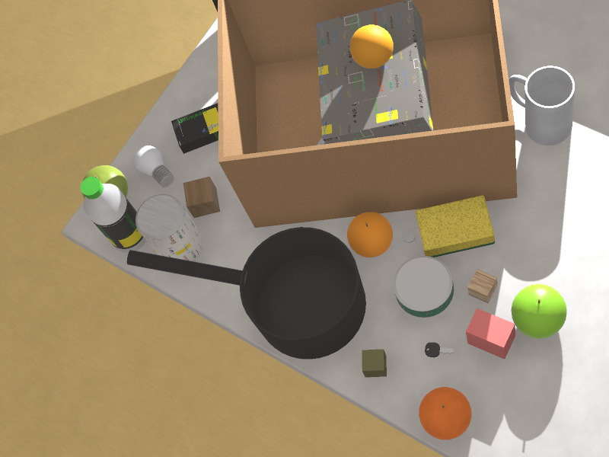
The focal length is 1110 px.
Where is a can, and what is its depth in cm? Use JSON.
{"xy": [168, 228], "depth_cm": 161.4}
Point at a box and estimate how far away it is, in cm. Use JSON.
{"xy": [378, 89], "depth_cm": 159.6}
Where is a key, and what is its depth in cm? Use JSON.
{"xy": [436, 349], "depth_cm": 157.4}
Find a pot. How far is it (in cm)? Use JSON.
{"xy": [289, 289], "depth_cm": 165.4}
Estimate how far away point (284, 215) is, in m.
1.675
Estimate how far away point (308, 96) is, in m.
1.788
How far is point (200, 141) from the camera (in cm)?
177.4
